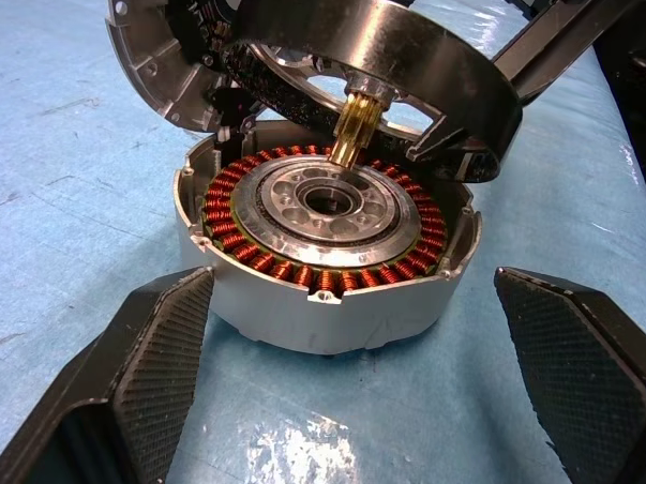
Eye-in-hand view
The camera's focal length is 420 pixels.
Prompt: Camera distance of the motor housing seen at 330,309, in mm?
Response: about 94 mm

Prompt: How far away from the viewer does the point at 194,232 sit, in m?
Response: about 0.104 m

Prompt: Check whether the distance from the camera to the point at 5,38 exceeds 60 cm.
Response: nope

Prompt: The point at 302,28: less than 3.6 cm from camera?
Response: nope

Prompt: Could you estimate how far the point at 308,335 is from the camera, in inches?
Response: about 4.0 in

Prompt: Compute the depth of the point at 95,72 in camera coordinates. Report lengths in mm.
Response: about 234 mm

